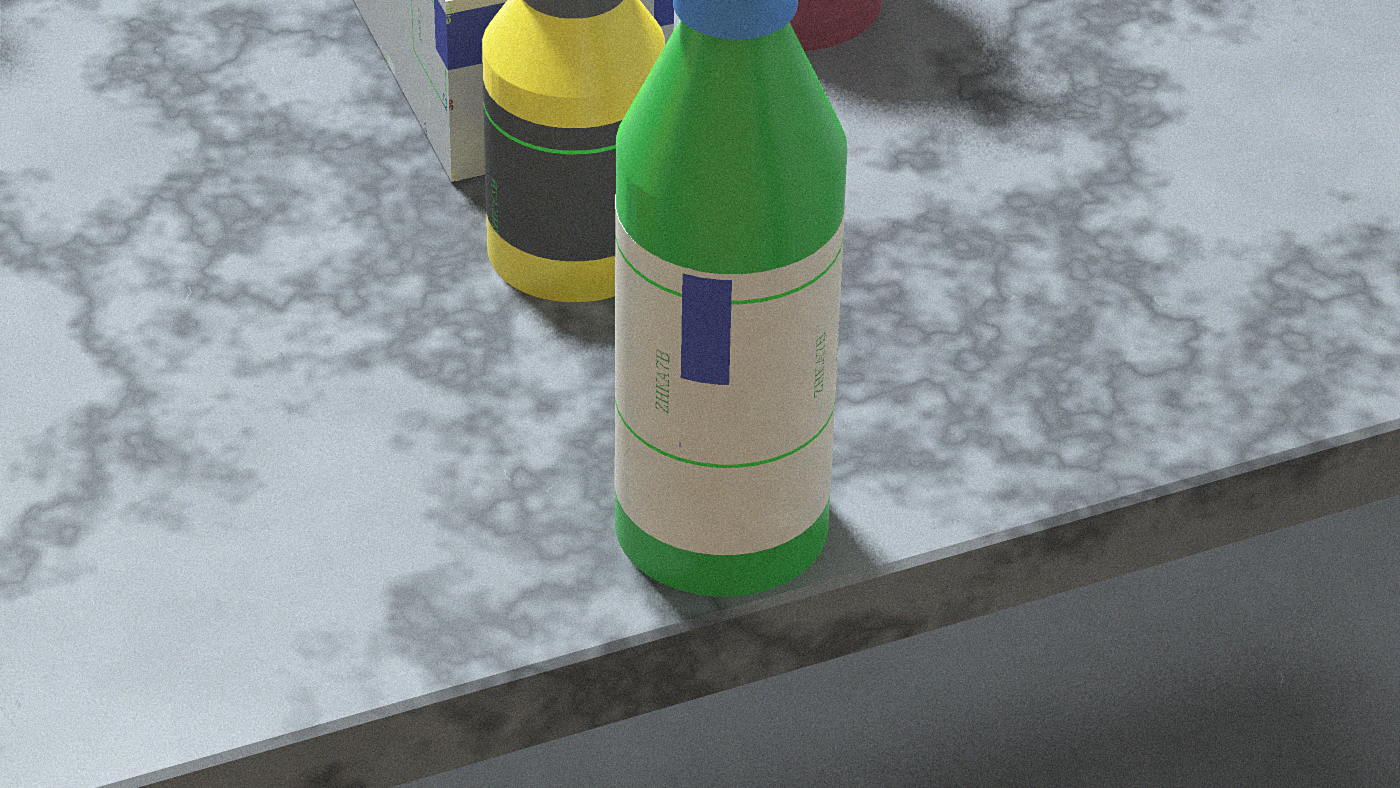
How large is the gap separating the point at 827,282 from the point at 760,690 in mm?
1244

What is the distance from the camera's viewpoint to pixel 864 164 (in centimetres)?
118.3

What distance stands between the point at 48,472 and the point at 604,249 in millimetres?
169

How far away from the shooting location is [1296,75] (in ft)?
4.003

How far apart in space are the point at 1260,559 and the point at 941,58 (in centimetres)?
112.8

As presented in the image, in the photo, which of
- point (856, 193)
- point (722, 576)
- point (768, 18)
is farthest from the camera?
point (856, 193)

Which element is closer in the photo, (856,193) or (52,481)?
(52,481)

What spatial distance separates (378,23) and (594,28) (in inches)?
5.96

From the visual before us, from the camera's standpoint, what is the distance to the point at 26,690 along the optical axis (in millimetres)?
1010

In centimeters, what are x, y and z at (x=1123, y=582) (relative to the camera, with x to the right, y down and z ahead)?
(24.4, 10.9, 228.8)

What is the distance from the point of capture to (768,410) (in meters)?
1.001

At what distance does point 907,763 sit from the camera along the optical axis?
2.176 m

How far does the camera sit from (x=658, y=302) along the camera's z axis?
98.3 cm

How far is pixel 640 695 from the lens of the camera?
41.00 inches

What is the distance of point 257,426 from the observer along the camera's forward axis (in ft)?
3.572

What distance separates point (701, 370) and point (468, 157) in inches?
7.92

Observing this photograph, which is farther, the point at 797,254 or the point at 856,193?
the point at 856,193

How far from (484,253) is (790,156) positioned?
209mm

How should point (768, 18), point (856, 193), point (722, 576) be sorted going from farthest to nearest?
point (856, 193), point (722, 576), point (768, 18)

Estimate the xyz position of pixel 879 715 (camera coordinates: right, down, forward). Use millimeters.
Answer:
(100, 179, 2204)

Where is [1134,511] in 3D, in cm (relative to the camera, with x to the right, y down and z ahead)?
(11.8, 3.2, 107.5)

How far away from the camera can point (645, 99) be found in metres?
0.966
